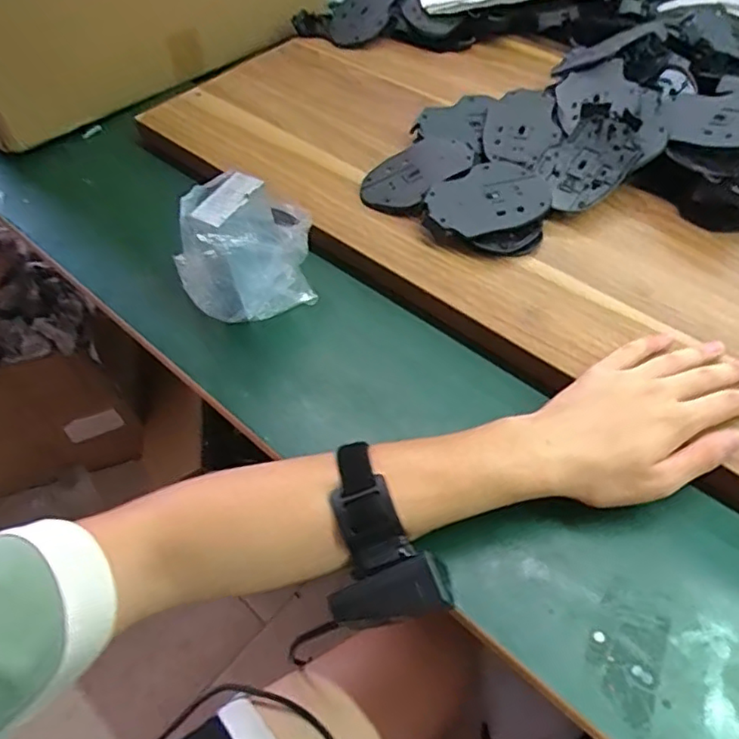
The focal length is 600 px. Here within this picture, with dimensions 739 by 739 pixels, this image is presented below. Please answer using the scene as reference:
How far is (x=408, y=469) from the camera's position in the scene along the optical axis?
368mm

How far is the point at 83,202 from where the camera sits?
0.64m

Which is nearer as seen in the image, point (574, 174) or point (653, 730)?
point (653, 730)

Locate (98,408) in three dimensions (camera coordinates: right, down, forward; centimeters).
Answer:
(-49.9, 7.2, 110.4)

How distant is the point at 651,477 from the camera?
37.3 cm

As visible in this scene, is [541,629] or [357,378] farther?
[357,378]

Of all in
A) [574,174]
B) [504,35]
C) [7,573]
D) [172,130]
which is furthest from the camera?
[504,35]

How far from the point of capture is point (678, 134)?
1.835 feet

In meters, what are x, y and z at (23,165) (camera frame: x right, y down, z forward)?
(-0.390, -0.230, 0.676)

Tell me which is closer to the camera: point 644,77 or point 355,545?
point 355,545

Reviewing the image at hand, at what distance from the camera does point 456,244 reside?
518mm

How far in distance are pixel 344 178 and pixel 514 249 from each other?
18.7 centimetres

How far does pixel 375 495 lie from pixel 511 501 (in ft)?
0.29

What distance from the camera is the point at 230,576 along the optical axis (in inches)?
13.98

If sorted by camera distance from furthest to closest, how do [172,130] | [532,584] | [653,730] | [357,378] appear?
[172,130], [357,378], [532,584], [653,730]

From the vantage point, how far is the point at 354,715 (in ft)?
1.57

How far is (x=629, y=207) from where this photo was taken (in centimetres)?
56.0

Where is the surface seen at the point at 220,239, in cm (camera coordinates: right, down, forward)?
(-10.6, -9.2, 42.6)

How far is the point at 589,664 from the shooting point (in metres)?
0.35

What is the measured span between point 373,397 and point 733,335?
0.933 ft

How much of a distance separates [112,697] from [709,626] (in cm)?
98.9

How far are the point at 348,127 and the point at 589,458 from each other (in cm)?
48.5

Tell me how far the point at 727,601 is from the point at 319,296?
0.38 meters
